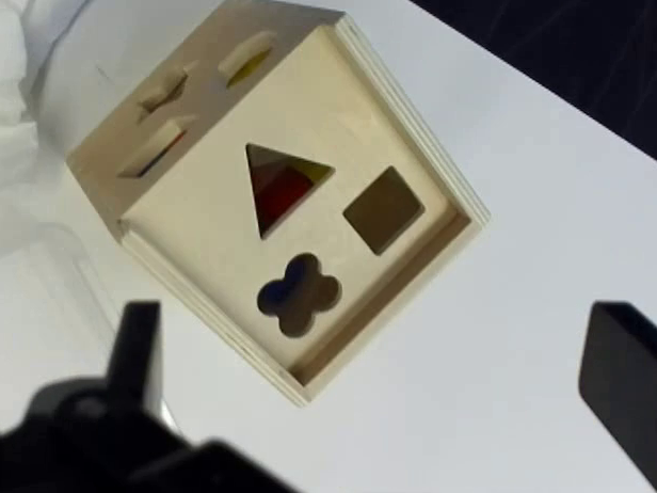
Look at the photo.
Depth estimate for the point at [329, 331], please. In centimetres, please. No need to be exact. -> 39 centimetres
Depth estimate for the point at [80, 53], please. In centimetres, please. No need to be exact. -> 42 centimetres
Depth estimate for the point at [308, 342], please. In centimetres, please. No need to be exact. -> 38 centimetres
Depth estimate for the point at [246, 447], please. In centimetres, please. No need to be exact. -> 57 centimetres
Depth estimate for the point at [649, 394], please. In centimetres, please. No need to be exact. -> 14 centimetres
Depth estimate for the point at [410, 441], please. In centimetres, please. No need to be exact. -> 64 centimetres
